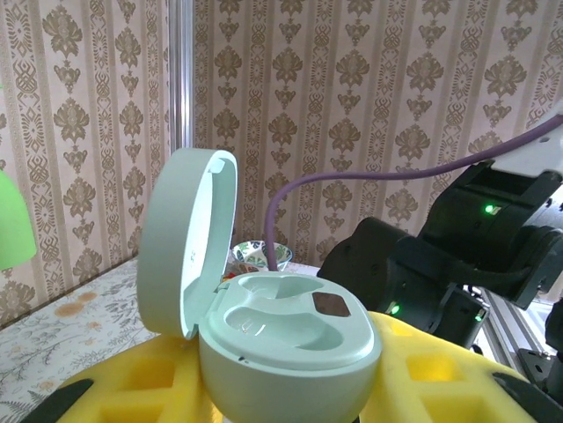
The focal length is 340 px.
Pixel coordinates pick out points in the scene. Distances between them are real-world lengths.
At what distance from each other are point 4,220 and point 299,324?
1.199ft

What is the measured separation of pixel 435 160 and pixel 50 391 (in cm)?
73.1

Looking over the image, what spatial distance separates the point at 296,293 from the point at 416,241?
0.122m

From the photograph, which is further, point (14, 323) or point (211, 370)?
point (14, 323)

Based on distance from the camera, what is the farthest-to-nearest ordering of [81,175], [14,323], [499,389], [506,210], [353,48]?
[353,48]
[81,175]
[14,323]
[506,210]
[499,389]

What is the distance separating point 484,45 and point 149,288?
763mm

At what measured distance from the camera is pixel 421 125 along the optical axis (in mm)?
692

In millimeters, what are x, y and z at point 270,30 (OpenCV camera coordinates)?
(-30, -390, 733)

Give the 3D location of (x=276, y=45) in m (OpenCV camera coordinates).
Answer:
(-0.017, -0.360, 0.737)

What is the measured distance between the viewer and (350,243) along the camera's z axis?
0.219m

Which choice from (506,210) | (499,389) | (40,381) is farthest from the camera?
(40,381)

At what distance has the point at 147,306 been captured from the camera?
0.202 ft

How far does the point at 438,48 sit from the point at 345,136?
240mm

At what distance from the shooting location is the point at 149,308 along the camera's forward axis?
0.203ft

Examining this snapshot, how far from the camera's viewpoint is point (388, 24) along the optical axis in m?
0.664

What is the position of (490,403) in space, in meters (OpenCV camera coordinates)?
(0.033, 0.030, 0.054)

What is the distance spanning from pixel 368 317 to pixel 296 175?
2.384ft

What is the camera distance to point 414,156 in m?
0.710

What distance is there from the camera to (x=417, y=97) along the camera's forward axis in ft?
2.237

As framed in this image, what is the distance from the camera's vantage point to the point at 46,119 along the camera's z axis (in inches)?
21.01

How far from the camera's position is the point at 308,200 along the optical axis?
31.62 inches

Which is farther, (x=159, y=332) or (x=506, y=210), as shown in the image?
(x=506, y=210)

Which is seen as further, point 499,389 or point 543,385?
point 543,385
